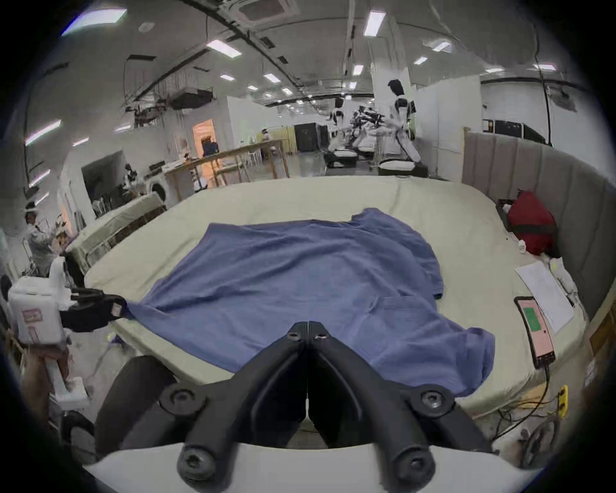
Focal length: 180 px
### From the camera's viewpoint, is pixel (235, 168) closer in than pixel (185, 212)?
No.

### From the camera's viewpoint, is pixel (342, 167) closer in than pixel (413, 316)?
No.

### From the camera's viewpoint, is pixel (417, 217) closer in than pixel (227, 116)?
Yes.

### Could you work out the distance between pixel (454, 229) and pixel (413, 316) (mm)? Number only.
381

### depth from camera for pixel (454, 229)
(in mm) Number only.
427

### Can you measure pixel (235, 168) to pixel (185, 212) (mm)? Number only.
2400

